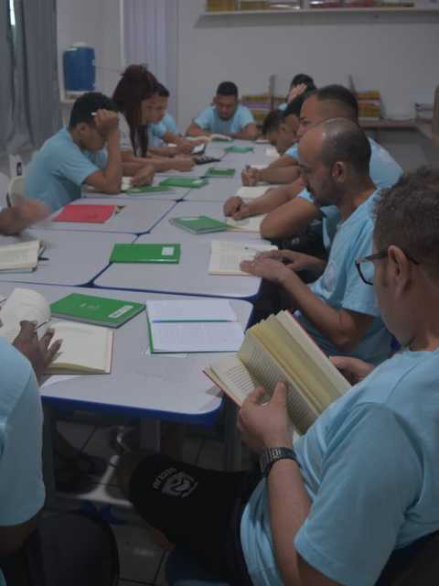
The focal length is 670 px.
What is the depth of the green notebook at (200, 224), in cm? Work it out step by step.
Opposite edges: (173, 224), (229, 225)
Real size: about 21.9 cm
Apparent size = sqrt((229 - 173)^2 + (225 - 224)^2) = 56 px
Depth = focal length * real size / apparent size = 670 * 21.9 / 56 = 262.0 cm
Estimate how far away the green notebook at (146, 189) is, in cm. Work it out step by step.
Opposite edges: (126, 191), (172, 189)
Real size: about 24.2 cm
Apparent size = sqrt((172 - 126)^2 + (191 - 189)^2) = 46 px
Depth = focal length * real size / apparent size = 670 * 24.2 / 46 = 352.5 cm
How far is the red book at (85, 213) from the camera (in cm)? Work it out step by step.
Opposite edges: (56, 213), (114, 213)
Real size: about 25.0 cm
Apparent size = 114 - 56 = 58 px
Depth = focal length * real size / apparent size = 670 * 25.0 / 58 = 288.8 cm
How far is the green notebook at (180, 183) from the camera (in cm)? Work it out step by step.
Opposite edges: (160, 181), (206, 184)
Real size: about 25.0 cm
Apparent size = sqrt((206 - 160)^2 + (184 - 181)^2) = 46 px
Depth = focal length * real size / apparent size = 670 * 25.0 / 46 = 364.1 cm
